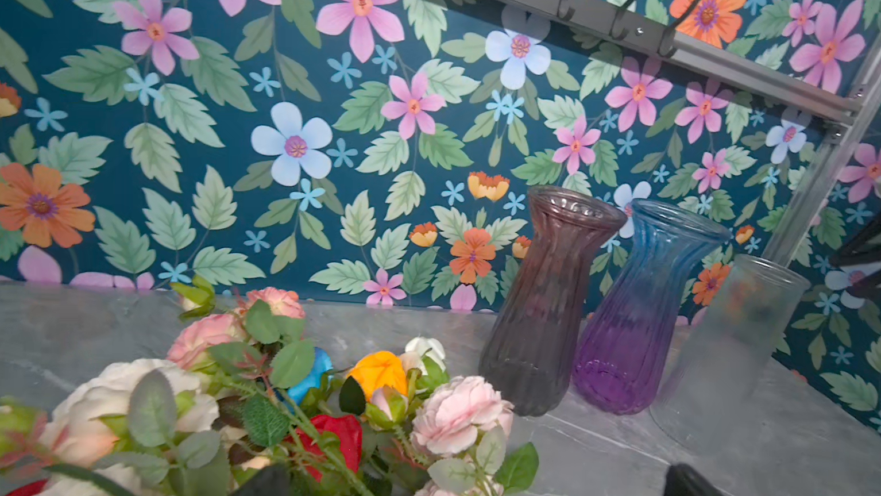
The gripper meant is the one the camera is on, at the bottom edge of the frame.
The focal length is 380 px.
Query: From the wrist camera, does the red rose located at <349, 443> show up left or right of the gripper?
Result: Left.
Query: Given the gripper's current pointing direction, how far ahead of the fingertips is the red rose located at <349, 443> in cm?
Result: 14.3 cm.
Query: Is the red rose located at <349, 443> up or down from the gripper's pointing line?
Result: Down.
